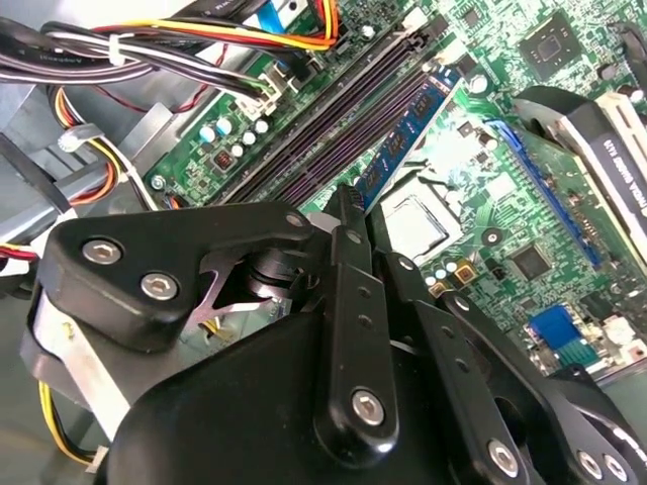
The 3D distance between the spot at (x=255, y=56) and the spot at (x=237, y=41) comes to 2 in.
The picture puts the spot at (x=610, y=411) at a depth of 7 in.
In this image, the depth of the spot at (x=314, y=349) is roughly 3 in.
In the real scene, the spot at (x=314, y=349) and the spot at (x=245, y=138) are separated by 6 in, point to point.
